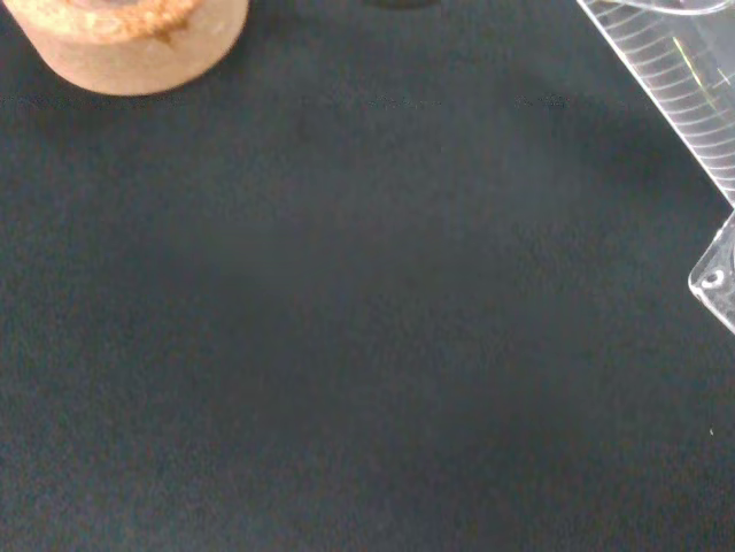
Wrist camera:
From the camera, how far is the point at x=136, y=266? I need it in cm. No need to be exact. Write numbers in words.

twenty-two centimetres

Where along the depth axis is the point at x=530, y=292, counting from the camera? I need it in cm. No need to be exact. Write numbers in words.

twenty-two centimetres

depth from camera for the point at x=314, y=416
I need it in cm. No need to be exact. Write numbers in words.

twenty-one centimetres

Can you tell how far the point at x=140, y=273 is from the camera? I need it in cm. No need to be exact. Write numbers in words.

twenty-two centimetres

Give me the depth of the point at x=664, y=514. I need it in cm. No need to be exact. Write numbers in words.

twenty centimetres

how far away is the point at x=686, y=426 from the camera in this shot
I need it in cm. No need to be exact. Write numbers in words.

twenty-one centimetres

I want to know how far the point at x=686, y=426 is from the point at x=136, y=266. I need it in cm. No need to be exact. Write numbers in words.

seventeen centimetres

